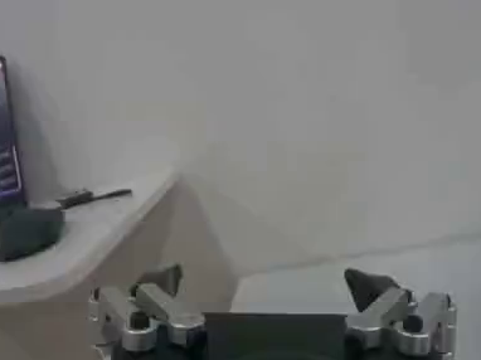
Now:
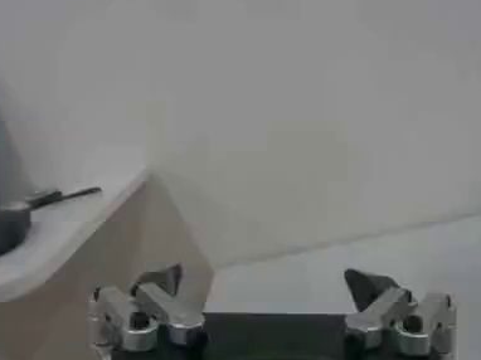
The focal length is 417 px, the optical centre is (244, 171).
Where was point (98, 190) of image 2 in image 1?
[129, 192]
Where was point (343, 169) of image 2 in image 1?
[372, 180]
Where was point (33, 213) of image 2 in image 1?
[66, 212]
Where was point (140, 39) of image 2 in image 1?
[174, 44]
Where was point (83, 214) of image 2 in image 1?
[114, 216]
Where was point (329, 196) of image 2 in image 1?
[357, 207]
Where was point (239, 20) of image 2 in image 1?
[273, 28]
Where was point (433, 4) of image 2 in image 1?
[472, 15]
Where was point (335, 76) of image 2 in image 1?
[368, 86]
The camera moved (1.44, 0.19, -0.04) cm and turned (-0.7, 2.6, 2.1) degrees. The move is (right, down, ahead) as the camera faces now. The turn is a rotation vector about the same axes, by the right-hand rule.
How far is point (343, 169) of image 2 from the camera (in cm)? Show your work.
Match in image 1: (372, 180)
Lens distortion: small
Corrected for the turn = (372, 180) rotated by (0.7, -2.6, -2.1) degrees = (352, 171)
Shift in x = 352 - 343 = 9 px, too small to triangulate
Estimated depth ≈ 64.5 cm
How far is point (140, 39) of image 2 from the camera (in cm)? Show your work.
Match in image 1: (174, 44)
Lens distortion: small
Corrected for the turn = (174, 44) rotated by (0.7, -2.6, -2.1) degrees = (149, 40)
Shift in x = 149 - 140 = 9 px, too small to triangulate
Estimated depth ≈ 61.7 cm
